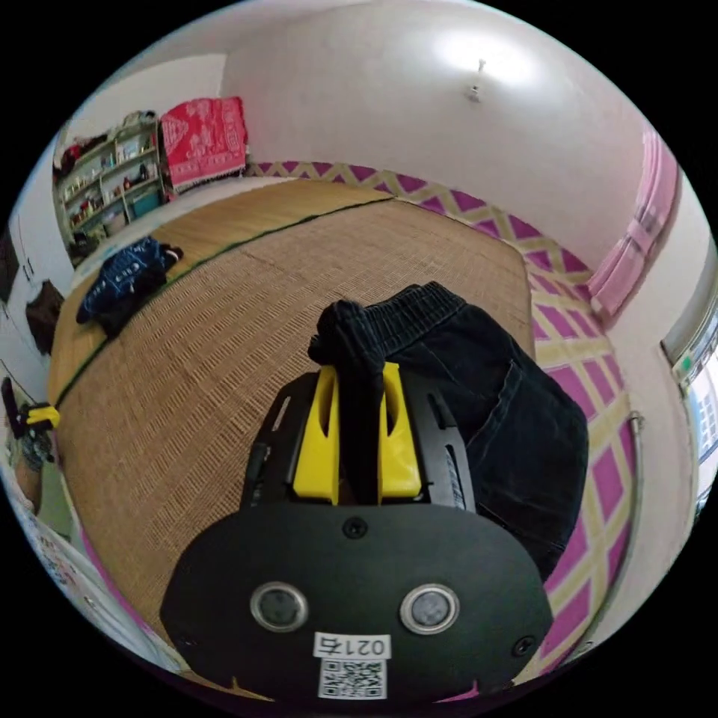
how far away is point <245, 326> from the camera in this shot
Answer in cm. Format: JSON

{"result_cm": 38.9}

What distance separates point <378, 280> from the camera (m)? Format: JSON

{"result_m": 0.545}

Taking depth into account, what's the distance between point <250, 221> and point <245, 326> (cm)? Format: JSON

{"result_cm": 69.5}

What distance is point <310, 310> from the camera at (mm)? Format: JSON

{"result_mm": 440}

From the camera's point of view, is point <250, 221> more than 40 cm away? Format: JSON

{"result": true}

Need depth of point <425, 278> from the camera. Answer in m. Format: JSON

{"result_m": 0.597}

